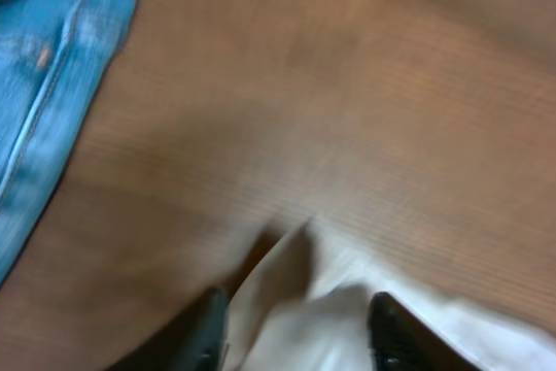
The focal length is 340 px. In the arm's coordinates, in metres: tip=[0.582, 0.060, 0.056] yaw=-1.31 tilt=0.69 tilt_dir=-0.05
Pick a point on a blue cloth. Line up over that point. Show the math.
Blue cloth: pixel (44, 41)
Going straight down, the gripper lands at: (265, 285)
Error right in the image ≈ -0.096 m
Error up in the image ≈ 0.097 m
Image right, in the arm's axes = (cos(yaw), sin(yaw)) = (cos(-1.31), sin(-1.31)) = (0.258, -0.966)
Image up, in the arm's axes = (-sin(yaw), cos(yaw)) = (0.966, 0.258)
Move = error right · image right + error up · image up = -0.096 · (0.258, -0.966) + 0.097 · (0.966, 0.258) = (0.069, 0.118) m
Target = tip + move = (0.582, 0.060) + (0.069, 0.118) = (0.651, 0.178) m
Distance to move = √(0.069² + 0.118²) = 0.137 m
Lined up to begin with (within 0.02 m)? 0.137 ≥ 0.02, so no
